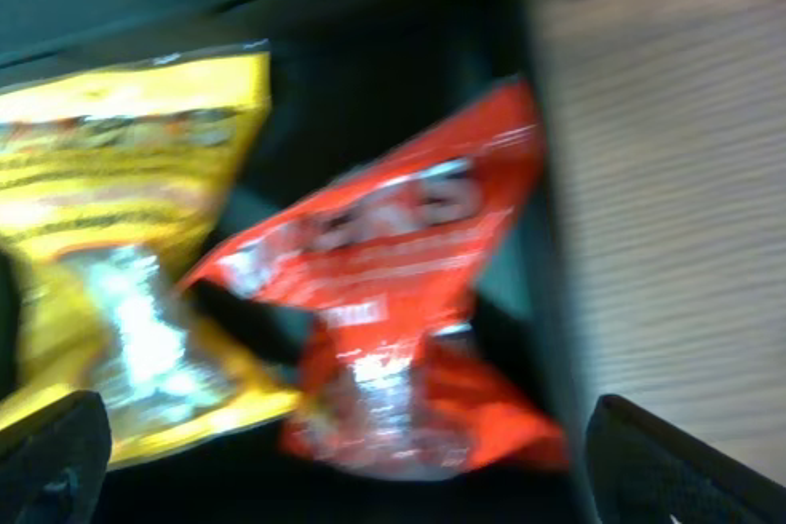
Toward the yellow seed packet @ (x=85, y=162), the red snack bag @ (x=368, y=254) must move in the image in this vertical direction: up.
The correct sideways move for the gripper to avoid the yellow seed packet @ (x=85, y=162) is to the right.
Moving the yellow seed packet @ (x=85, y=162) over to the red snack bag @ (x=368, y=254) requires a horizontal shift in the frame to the right.
